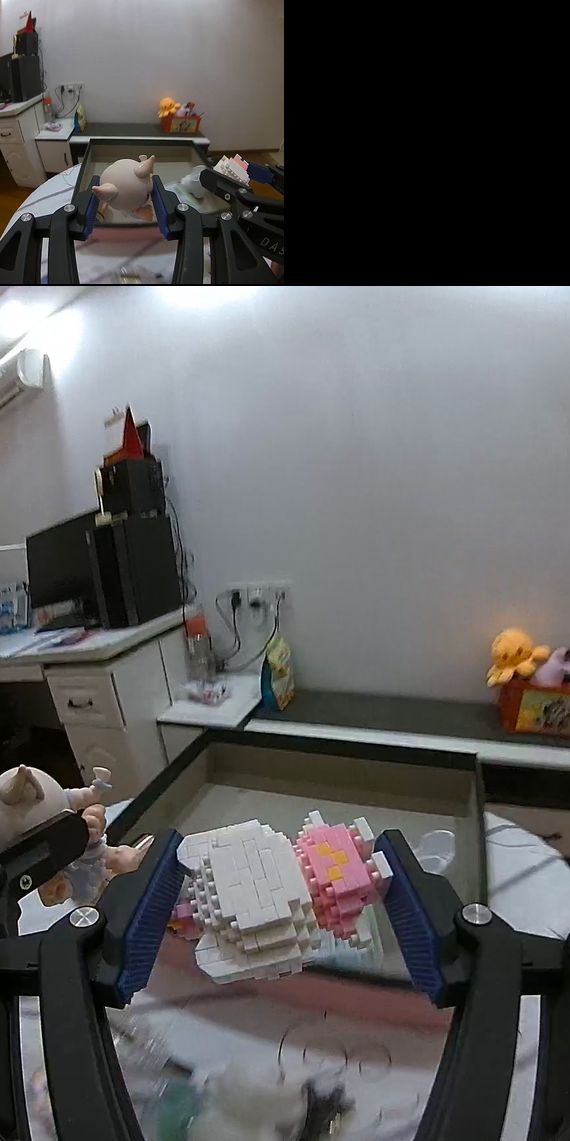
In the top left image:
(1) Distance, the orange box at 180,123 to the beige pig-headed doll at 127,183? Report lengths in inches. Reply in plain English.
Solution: Going straight from the orange box at 180,123 to the beige pig-headed doll at 127,183 covers 46.9 in.
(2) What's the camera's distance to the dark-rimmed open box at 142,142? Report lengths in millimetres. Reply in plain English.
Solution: The dark-rimmed open box at 142,142 lies at roughly 368 mm from the camera.
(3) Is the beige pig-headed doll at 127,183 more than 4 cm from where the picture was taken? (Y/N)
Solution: Y
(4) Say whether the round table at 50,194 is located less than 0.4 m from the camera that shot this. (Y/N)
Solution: Y
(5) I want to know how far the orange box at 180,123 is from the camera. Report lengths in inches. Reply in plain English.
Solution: Relative to the camera, the orange box at 180,123 sits at a depth of 47.9 in.
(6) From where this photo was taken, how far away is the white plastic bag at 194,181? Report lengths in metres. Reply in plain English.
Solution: Relative to the camera, the white plastic bag at 194,181 sits at a depth of 0.264 m.
